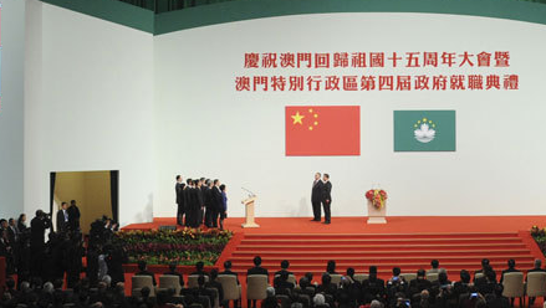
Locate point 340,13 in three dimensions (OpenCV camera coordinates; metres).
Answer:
(1.67, -3.49, 23.99)

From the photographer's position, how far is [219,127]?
24253 millimetres

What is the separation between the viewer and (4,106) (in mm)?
19285

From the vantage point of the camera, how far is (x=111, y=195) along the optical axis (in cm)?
2344

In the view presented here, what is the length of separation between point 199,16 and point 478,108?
7313mm

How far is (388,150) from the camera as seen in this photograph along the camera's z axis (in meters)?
23.8

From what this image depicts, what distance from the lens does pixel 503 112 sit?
931 inches

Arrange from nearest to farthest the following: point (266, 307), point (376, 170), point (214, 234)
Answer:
1. point (266, 307)
2. point (214, 234)
3. point (376, 170)

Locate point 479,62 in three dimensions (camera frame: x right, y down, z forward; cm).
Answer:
(511, -227, 2368)

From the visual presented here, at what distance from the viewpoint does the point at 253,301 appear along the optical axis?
15810 millimetres

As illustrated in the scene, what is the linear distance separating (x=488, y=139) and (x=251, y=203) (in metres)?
6.22

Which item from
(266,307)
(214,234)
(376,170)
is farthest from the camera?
(376,170)

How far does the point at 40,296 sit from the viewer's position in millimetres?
13028

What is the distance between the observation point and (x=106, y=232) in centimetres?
1803

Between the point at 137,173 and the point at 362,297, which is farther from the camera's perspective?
the point at 137,173

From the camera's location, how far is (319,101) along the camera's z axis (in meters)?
24.0

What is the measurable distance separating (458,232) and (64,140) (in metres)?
8.60

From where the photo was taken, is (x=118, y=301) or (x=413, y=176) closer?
(x=118, y=301)

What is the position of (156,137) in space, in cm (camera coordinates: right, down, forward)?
(-292, -41, 2464)

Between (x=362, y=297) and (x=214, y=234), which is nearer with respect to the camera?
(x=362, y=297)

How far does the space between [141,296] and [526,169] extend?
1343 centimetres

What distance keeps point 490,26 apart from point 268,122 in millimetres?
6018

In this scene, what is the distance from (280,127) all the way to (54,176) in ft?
18.7
